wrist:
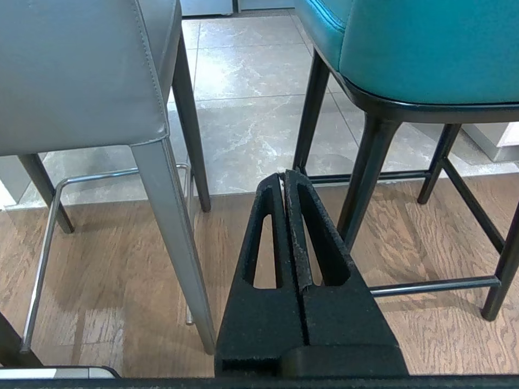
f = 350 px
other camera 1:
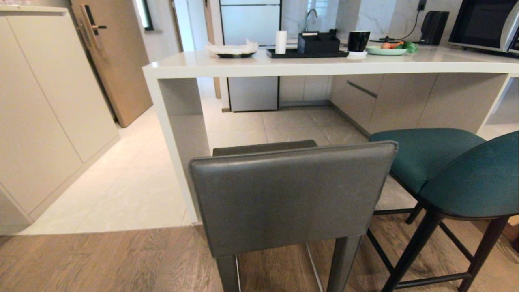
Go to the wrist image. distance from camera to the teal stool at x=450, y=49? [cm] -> 33.2 cm
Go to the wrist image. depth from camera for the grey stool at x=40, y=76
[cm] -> 30.2 cm
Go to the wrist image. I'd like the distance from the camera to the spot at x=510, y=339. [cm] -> 74.2 cm
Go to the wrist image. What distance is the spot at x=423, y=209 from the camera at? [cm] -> 101.6 cm
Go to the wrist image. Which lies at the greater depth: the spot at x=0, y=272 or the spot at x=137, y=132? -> The spot at x=0, y=272
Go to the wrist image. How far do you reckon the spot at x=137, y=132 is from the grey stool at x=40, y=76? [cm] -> 9.6 cm
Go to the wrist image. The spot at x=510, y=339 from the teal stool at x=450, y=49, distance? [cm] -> 70.5 cm
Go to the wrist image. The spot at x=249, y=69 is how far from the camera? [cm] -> 170.4 cm
